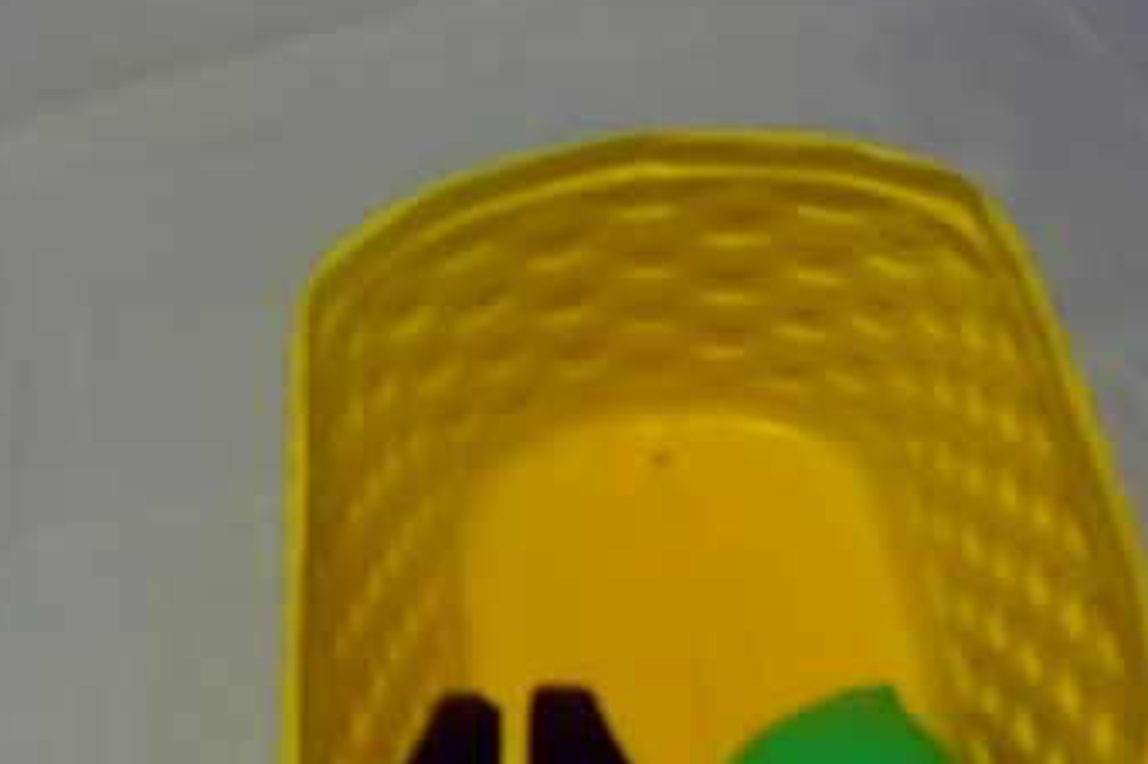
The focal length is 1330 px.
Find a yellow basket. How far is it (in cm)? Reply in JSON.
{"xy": [704, 483], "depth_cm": 37.6}
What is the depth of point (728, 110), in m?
0.480
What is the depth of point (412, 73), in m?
0.506
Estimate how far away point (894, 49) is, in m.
0.495
